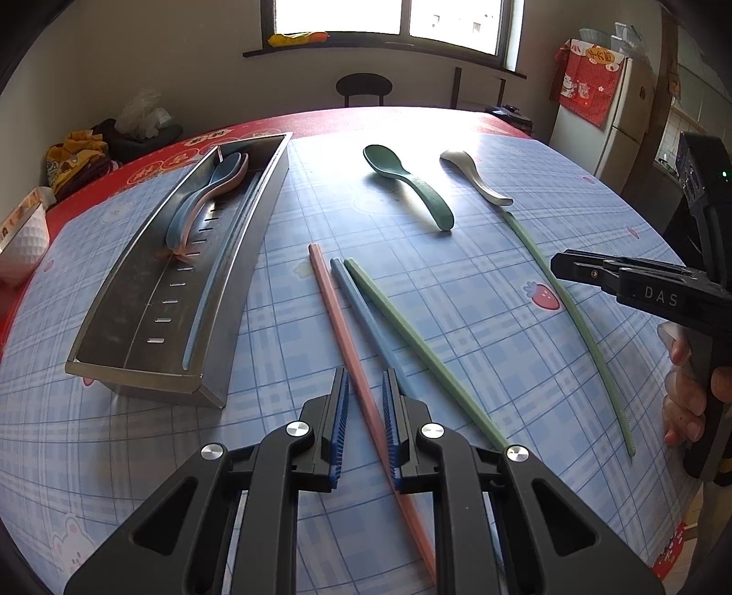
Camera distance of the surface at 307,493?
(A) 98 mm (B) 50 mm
(A)

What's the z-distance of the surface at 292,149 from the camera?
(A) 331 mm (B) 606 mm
(A)

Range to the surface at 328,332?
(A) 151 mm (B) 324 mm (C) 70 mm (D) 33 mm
(A)

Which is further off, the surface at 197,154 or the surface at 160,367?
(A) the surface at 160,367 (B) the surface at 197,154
(B)

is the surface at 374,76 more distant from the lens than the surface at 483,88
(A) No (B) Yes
(A)

